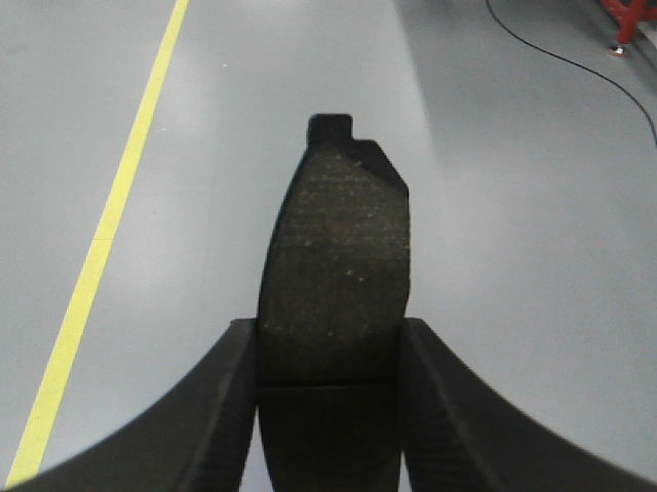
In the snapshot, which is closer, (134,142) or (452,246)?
(452,246)

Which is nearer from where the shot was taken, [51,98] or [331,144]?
[331,144]

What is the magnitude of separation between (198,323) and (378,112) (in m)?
1.030

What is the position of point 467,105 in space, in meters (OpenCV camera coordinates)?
(0.517, -0.466, 1.898)

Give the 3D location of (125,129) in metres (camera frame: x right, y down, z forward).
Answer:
(-0.703, -0.345, 1.755)

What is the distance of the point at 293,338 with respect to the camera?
123 millimetres

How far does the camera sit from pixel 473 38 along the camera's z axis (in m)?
2.246

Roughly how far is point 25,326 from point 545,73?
200.7 cm

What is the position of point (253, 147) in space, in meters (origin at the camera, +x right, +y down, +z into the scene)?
(-0.256, -0.278, 1.702)

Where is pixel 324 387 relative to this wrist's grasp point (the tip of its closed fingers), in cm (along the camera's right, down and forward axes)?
(-0.1, 1.0, 0.6)

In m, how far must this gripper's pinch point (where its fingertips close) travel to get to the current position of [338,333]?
0.006

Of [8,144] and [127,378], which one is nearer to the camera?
[127,378]

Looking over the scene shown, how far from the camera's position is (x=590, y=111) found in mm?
1880

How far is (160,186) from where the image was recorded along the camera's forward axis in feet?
5.146

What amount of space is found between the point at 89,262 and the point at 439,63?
5.035 ft

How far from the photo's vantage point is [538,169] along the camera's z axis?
165.4 cm

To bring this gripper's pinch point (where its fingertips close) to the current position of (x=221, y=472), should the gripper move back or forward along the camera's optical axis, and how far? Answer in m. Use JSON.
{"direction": "back", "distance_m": 0.040}

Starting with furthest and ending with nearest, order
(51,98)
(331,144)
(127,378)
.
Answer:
(51,98), (127,378), (331,144)

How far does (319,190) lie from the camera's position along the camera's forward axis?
11.9 cm

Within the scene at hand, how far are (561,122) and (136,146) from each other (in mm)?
1486

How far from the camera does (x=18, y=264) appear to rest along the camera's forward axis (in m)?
1.351

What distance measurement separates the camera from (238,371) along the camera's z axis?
9.4cm

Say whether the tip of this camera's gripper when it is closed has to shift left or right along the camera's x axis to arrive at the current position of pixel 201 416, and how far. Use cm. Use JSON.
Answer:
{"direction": "left", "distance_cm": 1.9}

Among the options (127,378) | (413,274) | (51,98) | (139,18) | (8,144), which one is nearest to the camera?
(127,378)

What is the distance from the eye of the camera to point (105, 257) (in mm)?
1377

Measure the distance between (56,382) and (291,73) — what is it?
138.0cm

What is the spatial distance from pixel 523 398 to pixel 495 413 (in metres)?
1.180
